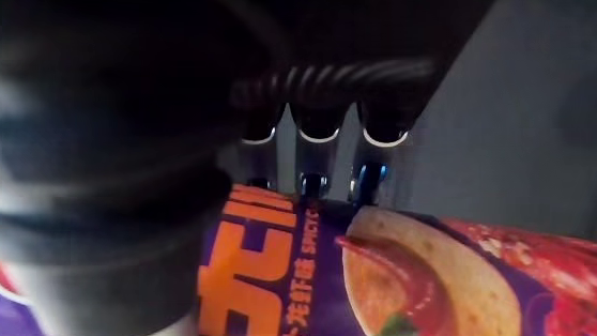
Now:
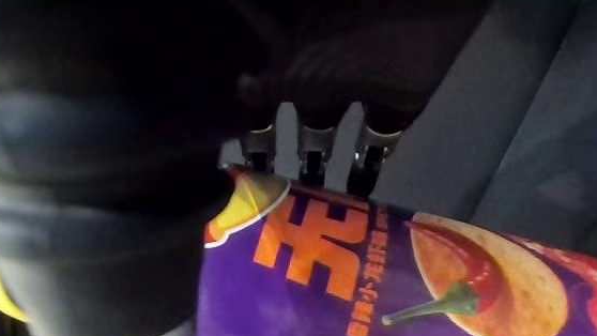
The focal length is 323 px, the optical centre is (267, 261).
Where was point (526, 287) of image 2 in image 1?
moved
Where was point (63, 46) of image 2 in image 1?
on the gripper
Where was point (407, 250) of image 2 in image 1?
moved
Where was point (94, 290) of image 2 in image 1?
on the gripper
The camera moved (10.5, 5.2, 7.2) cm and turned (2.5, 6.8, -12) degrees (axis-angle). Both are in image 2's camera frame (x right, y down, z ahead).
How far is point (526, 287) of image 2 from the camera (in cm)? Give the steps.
Same point in image 1: it moved, so can't triangulate
Depth by eye ≈ 9.2 cm
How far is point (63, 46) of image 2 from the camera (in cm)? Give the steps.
Same point in image 1: it moves with the camera, so can't triangulate
Depth by eye ≈ 3.6 cm
